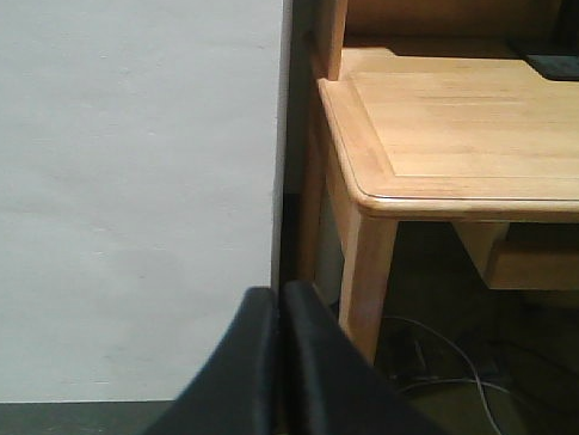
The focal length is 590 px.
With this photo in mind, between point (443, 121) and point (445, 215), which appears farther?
point (443, 121)

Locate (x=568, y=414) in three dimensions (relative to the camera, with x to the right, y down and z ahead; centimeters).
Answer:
(58.2, 40.8, 129.0)

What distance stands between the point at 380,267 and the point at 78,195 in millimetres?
466

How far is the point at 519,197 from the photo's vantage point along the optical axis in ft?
1.831

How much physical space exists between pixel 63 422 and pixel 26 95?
61.8 centimetres

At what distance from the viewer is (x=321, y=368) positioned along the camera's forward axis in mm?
87

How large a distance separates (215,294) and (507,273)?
493 mm

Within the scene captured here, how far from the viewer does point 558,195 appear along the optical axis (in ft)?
1.853

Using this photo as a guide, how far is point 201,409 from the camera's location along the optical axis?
0.251 feet

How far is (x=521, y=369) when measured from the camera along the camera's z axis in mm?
1377

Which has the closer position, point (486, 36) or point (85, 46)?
point (85, 46)

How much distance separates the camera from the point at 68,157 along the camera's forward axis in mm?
811

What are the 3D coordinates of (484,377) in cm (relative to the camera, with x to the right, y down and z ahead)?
(42.7, 34.9, 134.9)

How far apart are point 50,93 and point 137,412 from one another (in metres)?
0.609

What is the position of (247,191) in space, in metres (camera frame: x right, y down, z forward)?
(-0.061, -0.037, 0.863)

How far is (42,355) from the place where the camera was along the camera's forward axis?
1.005 m

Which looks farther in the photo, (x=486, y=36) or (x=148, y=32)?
(x=486, y=36)

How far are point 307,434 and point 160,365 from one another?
1.010 m

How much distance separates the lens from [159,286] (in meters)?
0.944

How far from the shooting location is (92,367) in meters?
1.028

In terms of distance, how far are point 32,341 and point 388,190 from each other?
70.8 centimetres

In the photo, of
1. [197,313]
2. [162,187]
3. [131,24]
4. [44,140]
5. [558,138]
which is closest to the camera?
[558,138]

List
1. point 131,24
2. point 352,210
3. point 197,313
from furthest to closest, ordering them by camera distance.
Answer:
point 197,313 → point 131,24 → point 352,210
